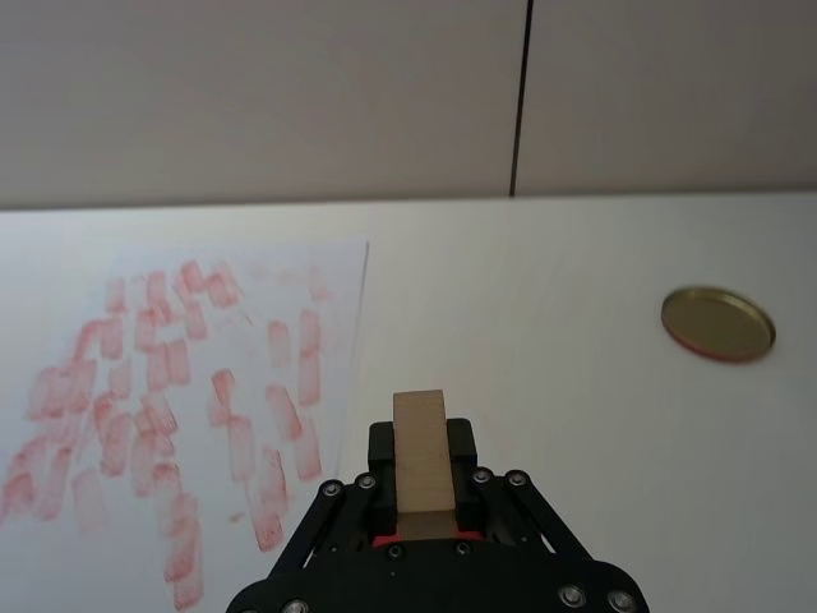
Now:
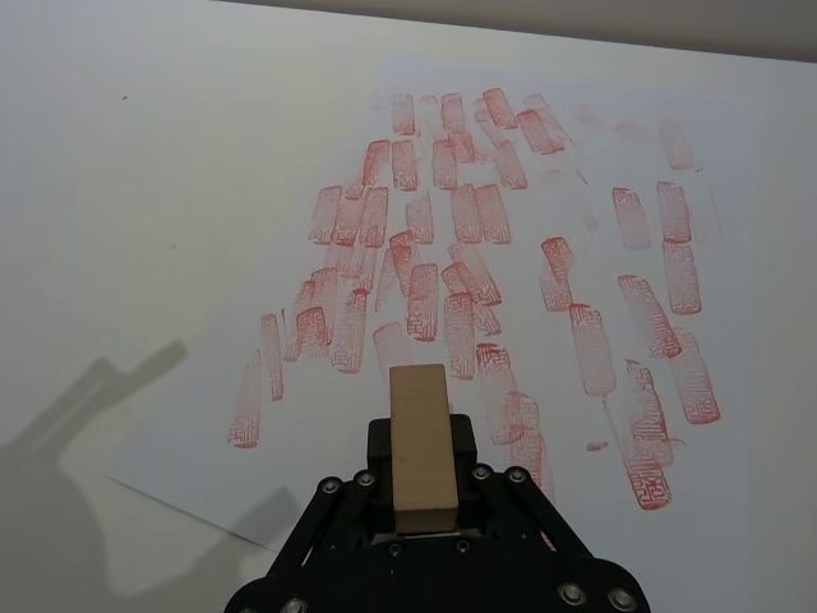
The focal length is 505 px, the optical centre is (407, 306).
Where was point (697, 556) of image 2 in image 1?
hidden
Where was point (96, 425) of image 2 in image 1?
out of view
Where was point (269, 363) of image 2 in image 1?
out of view
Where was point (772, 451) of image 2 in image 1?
hidden
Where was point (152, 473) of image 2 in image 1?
out of view
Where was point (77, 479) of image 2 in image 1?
out of view
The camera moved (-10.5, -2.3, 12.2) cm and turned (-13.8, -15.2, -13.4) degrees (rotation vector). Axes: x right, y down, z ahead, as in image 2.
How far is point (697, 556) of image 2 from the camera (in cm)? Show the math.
In image 1: hidden, so can't triangulate
Estimated depth ≈ 16.1 cm
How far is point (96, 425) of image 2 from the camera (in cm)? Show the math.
In image 1: out of view, so can't triangulate
Estimated depth ≈ 19.9 cm
